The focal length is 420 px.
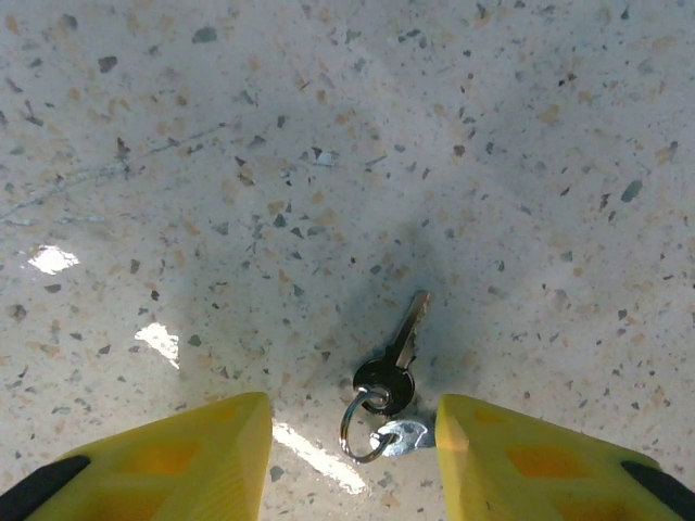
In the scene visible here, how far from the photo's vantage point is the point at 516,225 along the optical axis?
0.305 ft

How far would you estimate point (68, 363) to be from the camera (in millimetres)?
90

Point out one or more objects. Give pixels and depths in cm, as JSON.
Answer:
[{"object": "small silvery key", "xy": [399, 358], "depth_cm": 9.6}]

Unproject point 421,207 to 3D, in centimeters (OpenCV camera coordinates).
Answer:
(1.6, -1.1, 9.0)

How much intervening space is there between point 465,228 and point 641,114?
0.147 ft

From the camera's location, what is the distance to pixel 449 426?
8.2 cm

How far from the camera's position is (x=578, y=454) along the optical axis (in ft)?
0.21

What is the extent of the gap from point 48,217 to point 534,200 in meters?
0.10

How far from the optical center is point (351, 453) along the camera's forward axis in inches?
4.03

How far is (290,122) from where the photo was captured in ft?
0.27

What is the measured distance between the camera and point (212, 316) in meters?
0.09

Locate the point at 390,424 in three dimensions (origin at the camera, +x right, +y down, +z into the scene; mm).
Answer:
(10, 40, 101)

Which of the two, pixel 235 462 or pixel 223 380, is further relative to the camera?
pixel 223 380

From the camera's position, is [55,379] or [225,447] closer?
[225,447]

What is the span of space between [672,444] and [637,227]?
6.2 cm

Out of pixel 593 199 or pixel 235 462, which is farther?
pixel 593 199

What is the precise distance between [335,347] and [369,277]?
1.8 cm

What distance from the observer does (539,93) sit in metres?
0.09
